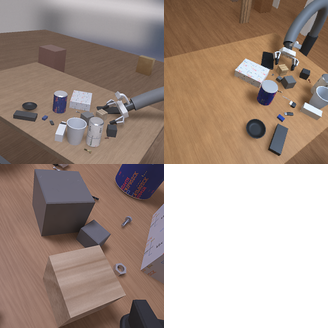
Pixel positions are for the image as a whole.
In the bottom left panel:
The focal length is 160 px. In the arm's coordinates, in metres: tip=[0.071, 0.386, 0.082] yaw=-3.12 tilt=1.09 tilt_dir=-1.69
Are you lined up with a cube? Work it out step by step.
Cube: at (80, 284)
Where the gripper would land if lowered vertically: (54, 316)
Offset right in the picture: about 0.009 m
Offset up in the picture: about 0.013 m
Picture right, in the arm's axes = (cos(yaw), sin(yaw)) = (cos(-3.12), sin(-3.12)) = (-1.000, -0.022)
Picture up, in the arm's axes = (-sin(yaw), cos(yaw)) = (0.022, -1.000)
Move = offset right * picture right + offset up * picture up = 0.009 * (-1.000, -0.022) + 0.013 * (0.022, -1.000) = (-0.009, -0.013) m
Goal = tip + move = (0.071, 0.386) + (-0.009, -0.013) = (0.062, 0.373) m
Distance to move = sqrt((-0.009)^2 + (-0.013)^2) = 0.016 m
Lined up (within 0.02 m)? 0.016 < 0.02, so yes
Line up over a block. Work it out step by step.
Block: at (92, 235)
Where the gripper would land if lowered vertically: (54, 316)
Offset right in the picture: about 0.031 m
Offset up in the picture: about 0.079 m
Picture right, in the arm's axes = (cos(yaw), sin(yaw)) = (cos(-3.12), sin(-3.12)) = (-1.000, -0.022)
Picture up, in the arm's axes = (-sin(yaw), cos(yaw)) = (0.022, -1.000)
Move = offset right * picture right + offset up * picture up = 0.031 * (-1.000, -0.022) + 0.079 * (0.022, -1.000) = (-0.029, -0.080) m
Goal = tip + move = (0.071, 0.386) + (-0.029, -0.080) = (0.042, 0.306) m
Distance to move = sqrt((-0.029)^2 + (-0.080)^2) = 0.085 m
Lined up already (within 0.02 m)? 0.085 >= 0.02, so no
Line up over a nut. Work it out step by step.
Nut: at (121, 267)
Where the gripper would land if lowered vertically: (54, 316)
Offset right in the picture: about 0.072 m
Offset up in the picture: about 0.055 m
Picture right, in the arm's axes = (cos(yaw), sin(yaw)) = (cos(-3.12), sin(-3.12)) = (-1.000, -0.022)
Picture up, in the arm's axes = (-sin(yaw), cos(yaw)) = (0.022, -1.000)
Move = offset right * picture right + offset up * picture up = 0.072 * (-1.000, -0.022) + 0.055 * (0.022, -1.000) = (-0.071, -0.057) m
Goal = tip + move = (0.071, 0.386) + (-0.071, -0.057) = (0.000, 0.329) m
Distance to move = sqrt((-0.071)^2 + (-0.057)^2) = 0.091 m
Lined up already (within 0.02 m)? 0.091 >= 0.02, so no
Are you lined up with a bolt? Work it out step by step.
Bolt: at (127, 220)
Where the gripper would land if lowered vertically: (54, 316)
Offset right in the picture: about 0.092 m
Offset up in the picture: about 0.131 m
Picture right, in the arm's axes = (cos(yaw), sin(yaw)) = (cos(-3.12), sin(-3.12)) = (-1.000, -0.022)
Picture up, in the arm's axes = (-sin(yaw), cos(yaw)) = (0.022, -1.000)
Move = offset right * picture right + offset up * picture up = 0.092 * (-1.000, -0.022) + 0.131 * (0.022, -1.000) = (-0.089, -0.133) m
Goal = tip + move = (0.071, 0.386) + (-0.089, -0.133) = (-0.018, 0.253) m
Distance to move = sqrt((-0.089)^2 + (-0.133)^2) = 0.160 m
Lined up (within 0.02 m)? 0.160 >= 0.02, so no
